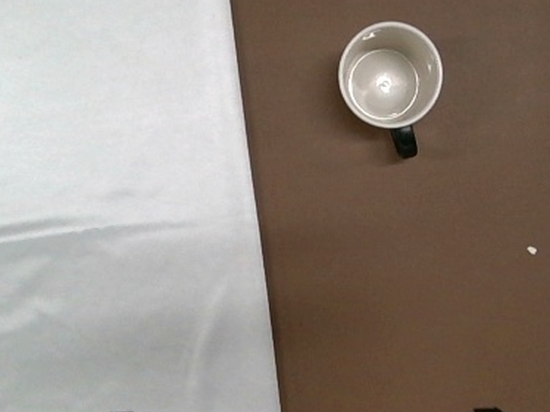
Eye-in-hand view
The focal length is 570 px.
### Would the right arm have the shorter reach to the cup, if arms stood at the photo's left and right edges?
yes

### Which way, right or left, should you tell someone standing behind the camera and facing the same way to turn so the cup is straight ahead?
right

